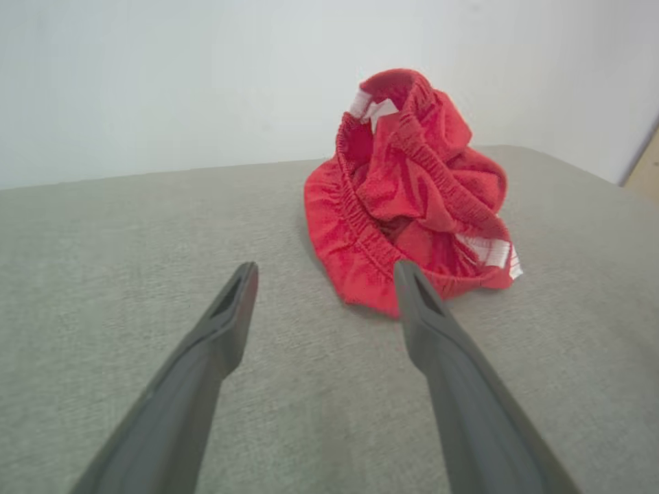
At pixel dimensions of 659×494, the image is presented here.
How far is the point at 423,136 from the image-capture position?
0.661 ft

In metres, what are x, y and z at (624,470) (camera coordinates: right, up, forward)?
(0.159, -0.120, 0.169)

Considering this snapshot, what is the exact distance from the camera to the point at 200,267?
236 mm

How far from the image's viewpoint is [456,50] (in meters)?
0.663

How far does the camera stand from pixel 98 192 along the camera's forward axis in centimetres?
31.5

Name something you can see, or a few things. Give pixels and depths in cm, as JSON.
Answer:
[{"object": "waistband", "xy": [364, 226], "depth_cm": 22.9}]

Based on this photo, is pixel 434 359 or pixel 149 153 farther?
pixel 149 153

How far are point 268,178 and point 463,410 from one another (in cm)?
33.9

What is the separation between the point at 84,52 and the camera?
1.427ft

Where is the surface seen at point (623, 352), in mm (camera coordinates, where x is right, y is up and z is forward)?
(207, -74, 229)

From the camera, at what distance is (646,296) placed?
0.280 meters

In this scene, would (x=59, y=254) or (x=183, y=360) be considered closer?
(x=183, y=360)

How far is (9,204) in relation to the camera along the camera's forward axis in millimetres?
290

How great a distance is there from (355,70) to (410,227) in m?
0.492

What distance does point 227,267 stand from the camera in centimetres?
23.7

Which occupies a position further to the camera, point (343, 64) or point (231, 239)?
point (343, 64)

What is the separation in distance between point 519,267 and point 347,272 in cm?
15.7

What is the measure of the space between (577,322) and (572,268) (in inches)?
2.77
